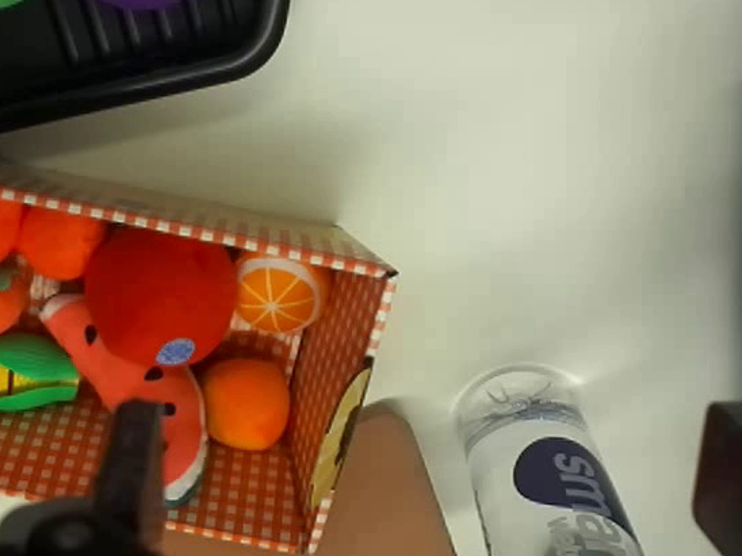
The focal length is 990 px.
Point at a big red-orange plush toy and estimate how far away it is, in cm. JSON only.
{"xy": [160, 276], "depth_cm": 50.2}
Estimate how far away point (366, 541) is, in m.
0.545
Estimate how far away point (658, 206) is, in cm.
55.2
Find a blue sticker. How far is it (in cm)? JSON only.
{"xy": [558, 472], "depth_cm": 51.4}
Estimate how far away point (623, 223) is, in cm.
55.9
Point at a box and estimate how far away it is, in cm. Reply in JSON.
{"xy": [29, 452], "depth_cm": 55.7}
